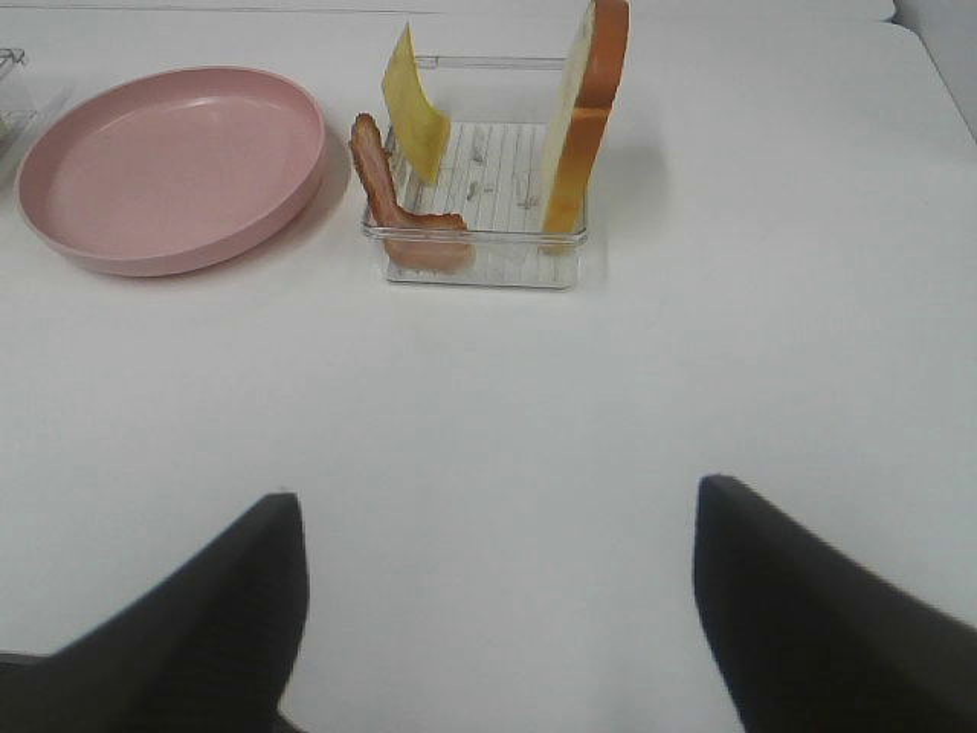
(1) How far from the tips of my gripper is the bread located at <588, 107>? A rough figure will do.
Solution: around 33 centimeters
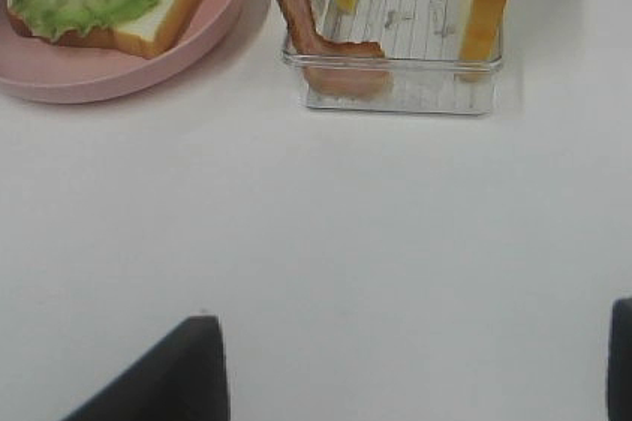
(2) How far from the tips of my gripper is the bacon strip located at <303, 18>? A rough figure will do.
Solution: around 36 centimeters
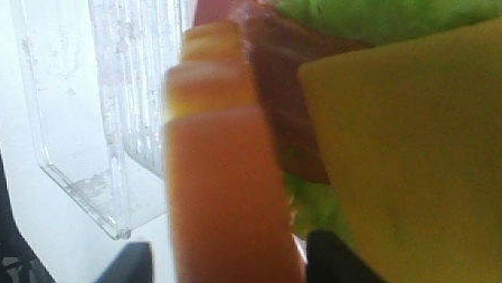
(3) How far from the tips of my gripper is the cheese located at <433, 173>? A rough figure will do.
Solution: around 6 centimeters
